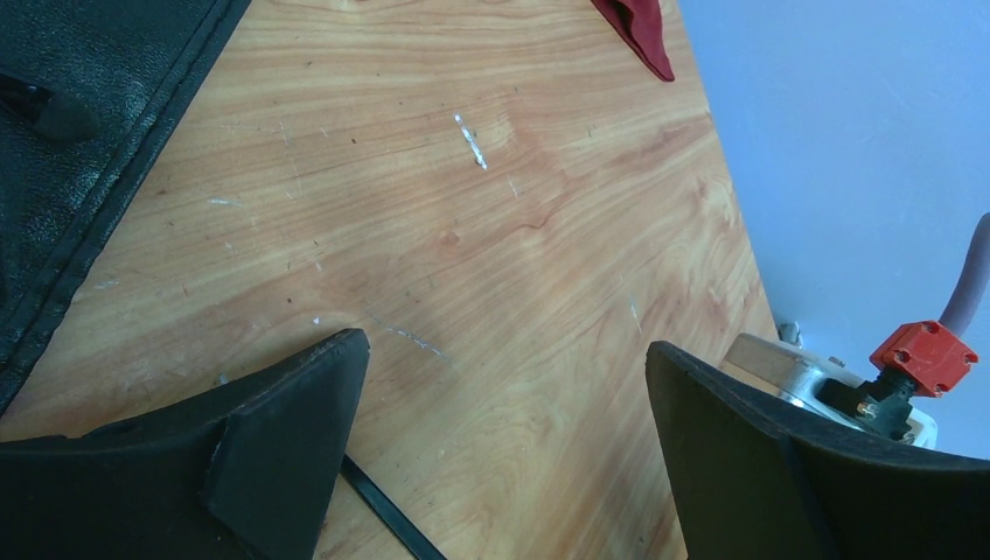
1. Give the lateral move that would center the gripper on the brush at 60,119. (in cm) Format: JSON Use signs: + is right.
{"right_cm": -8.9}
